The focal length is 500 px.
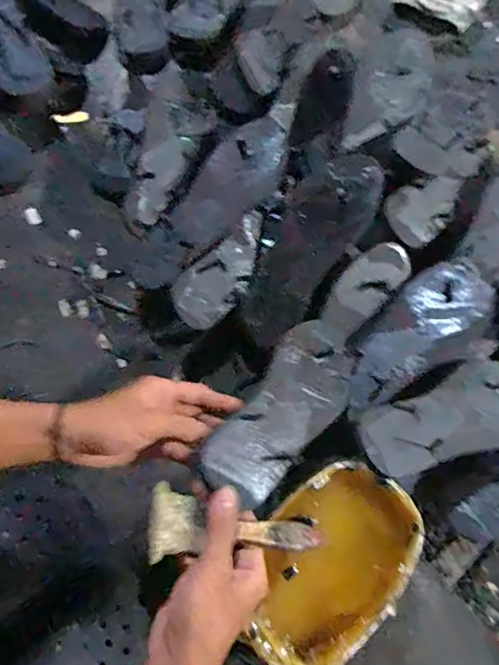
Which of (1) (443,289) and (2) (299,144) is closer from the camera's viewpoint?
(1) (443,289)

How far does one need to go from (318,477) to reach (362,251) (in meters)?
0.258

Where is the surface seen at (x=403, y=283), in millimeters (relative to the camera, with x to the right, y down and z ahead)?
(178, -56, 571)

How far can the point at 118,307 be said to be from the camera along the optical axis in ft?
2.021

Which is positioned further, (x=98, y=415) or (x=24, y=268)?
(x=24, y=268)

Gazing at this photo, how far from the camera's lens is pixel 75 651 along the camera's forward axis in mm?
479

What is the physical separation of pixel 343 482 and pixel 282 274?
0.245m

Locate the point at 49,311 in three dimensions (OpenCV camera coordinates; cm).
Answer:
(-24.8, -2.7, 61.5)

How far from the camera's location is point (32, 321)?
0.610 metres

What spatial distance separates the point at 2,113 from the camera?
676mm

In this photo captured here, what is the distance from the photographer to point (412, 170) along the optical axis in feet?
1.964

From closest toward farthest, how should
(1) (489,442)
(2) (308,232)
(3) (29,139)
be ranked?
(1) (489,442) < (2) (308,232) < (3) (29,139)

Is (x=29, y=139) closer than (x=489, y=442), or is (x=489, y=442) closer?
(x=489, y=442)

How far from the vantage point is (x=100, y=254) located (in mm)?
632

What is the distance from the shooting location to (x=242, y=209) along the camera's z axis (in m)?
0.588

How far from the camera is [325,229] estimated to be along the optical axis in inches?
22.79

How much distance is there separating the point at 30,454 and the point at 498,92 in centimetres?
75.9

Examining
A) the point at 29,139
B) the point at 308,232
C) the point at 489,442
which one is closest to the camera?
the point at 489,442

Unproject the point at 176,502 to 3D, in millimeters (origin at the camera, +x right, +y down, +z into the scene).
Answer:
(-56, 131, 381)

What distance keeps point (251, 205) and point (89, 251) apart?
0.217 metres

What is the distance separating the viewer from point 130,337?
1.991 ft

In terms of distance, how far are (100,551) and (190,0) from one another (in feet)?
2.280

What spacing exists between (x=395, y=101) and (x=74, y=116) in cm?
43.7
